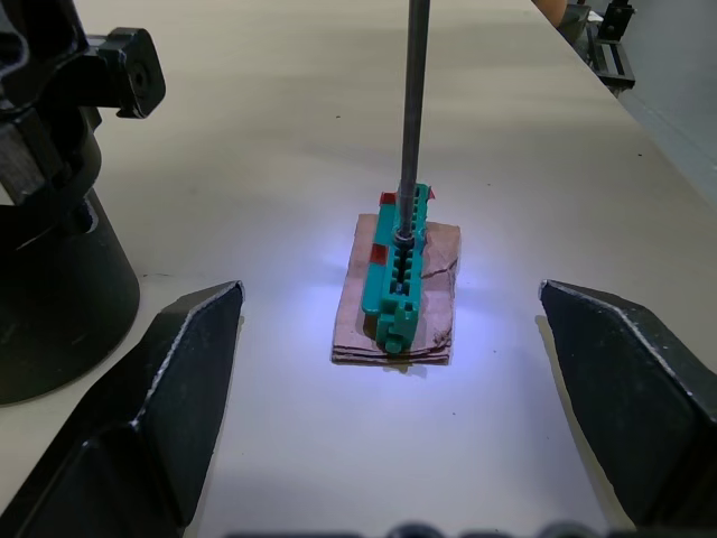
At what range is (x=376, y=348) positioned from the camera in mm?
97

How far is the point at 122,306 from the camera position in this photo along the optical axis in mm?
100

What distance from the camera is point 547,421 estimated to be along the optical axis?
0.090m

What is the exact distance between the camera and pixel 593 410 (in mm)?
78

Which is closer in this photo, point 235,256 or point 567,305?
point 567,305

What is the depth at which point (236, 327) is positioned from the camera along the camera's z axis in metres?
0.102

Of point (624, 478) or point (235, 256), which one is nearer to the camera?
point (624, 478)

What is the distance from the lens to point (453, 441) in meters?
0.087

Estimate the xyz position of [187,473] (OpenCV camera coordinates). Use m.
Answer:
(-0.027, 0.033, 0.070)

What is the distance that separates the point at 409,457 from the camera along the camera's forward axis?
85 mm

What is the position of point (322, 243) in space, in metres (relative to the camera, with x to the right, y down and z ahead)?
(-0.010, -0.007, 0.126)

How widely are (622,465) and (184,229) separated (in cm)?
12.0

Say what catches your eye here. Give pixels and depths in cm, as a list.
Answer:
- brown card (439,303): 10.6 cm

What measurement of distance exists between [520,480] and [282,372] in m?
0.053

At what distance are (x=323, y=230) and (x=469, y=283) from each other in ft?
0.146

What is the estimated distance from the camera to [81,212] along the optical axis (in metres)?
0.080

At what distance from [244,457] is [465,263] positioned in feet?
0.240
